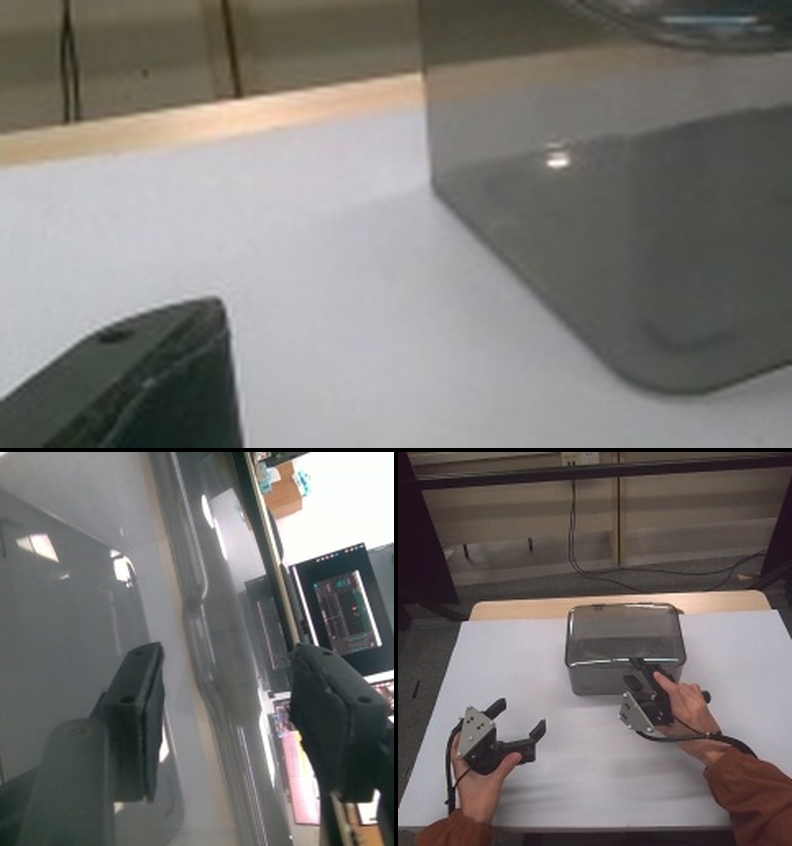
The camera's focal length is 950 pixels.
camera range to the spot at pixel column 576, row 376 ... 25.1 centimetres
sensor-to-spot at pixel column 667, row 241 distance ... 21.9 centimetres
distance between the spot at pixel column 610, row 154 and the spot at pixel column 19, row 15 ... 130.6 centimetres
distance the spot at pixel column 62, row 307 to the spot at pixel column 667, row 241 ... 18.1 centimetres
measured distance the spot at pixel column 359, row 380 to the spot at pixel column 480, row 97 ... 9.5 centimetres
deeper of the spot at pixel column 359, row 380 and the spot at pixel column 62, row 307 ... The spot at pixel column 62, row 307
